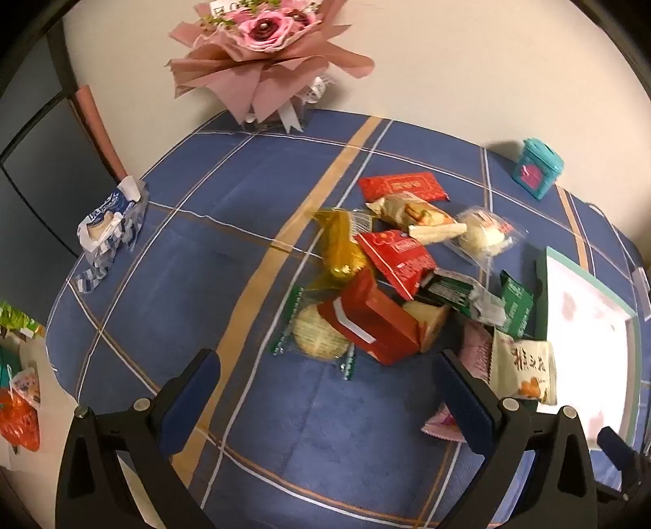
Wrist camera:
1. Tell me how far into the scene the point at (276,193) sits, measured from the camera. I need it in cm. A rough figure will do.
32 centimetres.
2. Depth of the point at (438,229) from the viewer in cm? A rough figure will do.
21 centimetres.
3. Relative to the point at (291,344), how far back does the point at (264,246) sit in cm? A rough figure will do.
6 centimetres.
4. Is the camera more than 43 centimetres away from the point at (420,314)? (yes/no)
No.
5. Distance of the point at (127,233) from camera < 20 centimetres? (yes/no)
No.
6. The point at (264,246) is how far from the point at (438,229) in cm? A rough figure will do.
18 centimetres.
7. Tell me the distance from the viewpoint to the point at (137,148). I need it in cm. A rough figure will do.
61 centimetres.
